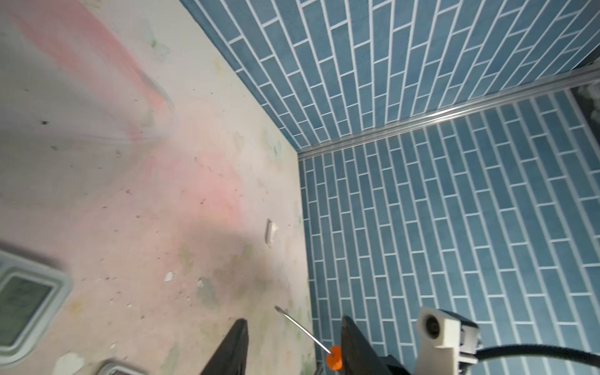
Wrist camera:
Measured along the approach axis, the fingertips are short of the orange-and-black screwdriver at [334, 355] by 0.05 m.
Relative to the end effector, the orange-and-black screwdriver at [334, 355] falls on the right.
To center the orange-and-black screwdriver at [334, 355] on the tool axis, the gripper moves 0.04 m to the right and 0.10 m down.
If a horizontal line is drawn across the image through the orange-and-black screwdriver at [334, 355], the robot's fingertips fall above it.
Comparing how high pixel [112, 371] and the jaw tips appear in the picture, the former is lower.
